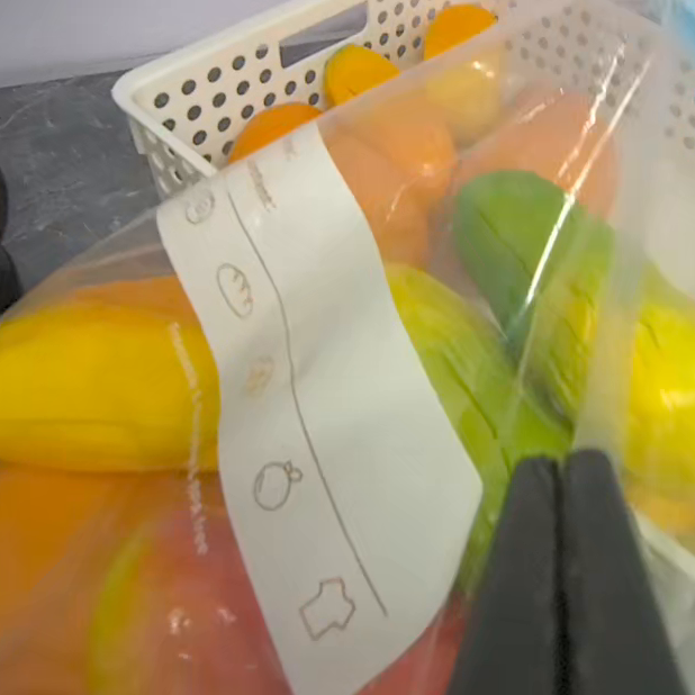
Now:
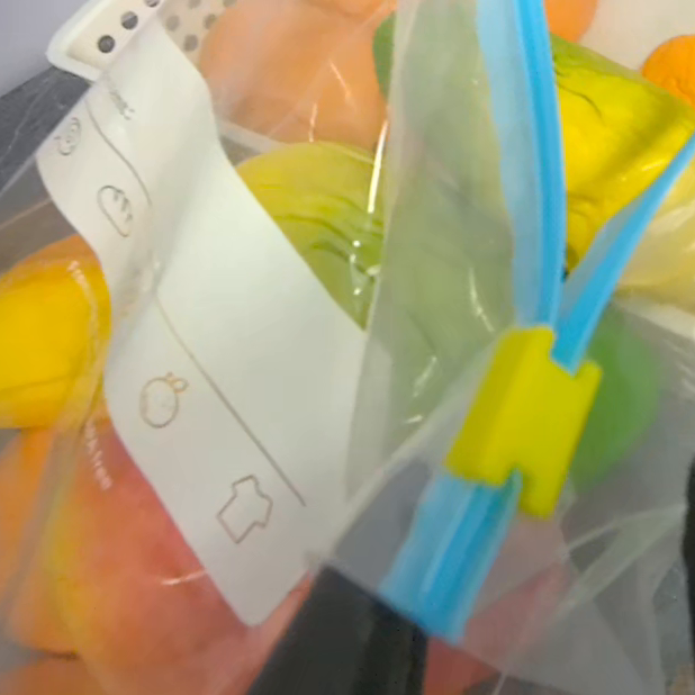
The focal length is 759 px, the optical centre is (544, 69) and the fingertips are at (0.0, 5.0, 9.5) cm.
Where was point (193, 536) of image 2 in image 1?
[274, 624]
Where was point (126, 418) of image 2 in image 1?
[237, 493]
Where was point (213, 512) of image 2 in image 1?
[296, 604]
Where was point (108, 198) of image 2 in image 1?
[227, 276]
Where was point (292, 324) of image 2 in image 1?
[417, 452]
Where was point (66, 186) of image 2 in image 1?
[187, 251]
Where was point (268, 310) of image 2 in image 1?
[397, 433]
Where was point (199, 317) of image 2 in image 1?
[330, 420]
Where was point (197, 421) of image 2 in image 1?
[303, 513]
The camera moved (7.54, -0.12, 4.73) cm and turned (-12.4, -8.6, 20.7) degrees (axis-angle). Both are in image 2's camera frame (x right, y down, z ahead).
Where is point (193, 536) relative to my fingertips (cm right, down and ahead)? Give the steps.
Same point in image 1: (274, 624)
Lens distortion: small
Corrected for the turn = (274, 624) rotated by (12.4, 8.6, -20.7) degrees = (573, 427)
Parallax in x = 573 - 193 = 380 px
Pixels from centre = 573 - 544 = 29 px
Depth = (focal length · move right - pixels from centre · move ahead) / parallax = (759 · 7.54 - 29 · 4.73) / 380 = (5722.86 - 137.17) / 380 = 5585.69 / 380 = 14.7 cm
Right of the camera ≈ -6.8 cm
Down from the camera ≈ 8.5 cm
From the fingertips = (right, down, depth) - fingertips = (-6.8, 8.5, 14.7) - (0.0, 5.0, 9.5) = (-6.8, 3.5, 5.2) cm
Between the fingers? no
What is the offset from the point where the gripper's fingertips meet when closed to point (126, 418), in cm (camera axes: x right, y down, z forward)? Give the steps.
Same point in image 1: (237, 493)
Lens distortion: small
Corrected for the turn = (237, 493) rotated by (12.4, 8.6, -20.7) degrees = (502, 341)
Parallax in x = 502 - 126 = 376 px
Pixels from centre = 502 - 544 = -42 px
Depth = (focal length · move right - pixels from centre · move ahead) / parallax = (759 · 7.54 - (-42) · 4.73) / 376 = (5722.86 - (-198.66)) / 376 = 5921.52 / 376 = 15.7 cm
Right of the camera ≈ -8.7 cm
Down from the camera ≈ 6.8 cm
From the fingertips = (right, down, depth) - fingertips = (-8.7, 6.8, 15.7) - (0.0, 5.0, 9.5) = (-8.7, 1.8, 6.2) cm
Between the fingers? no
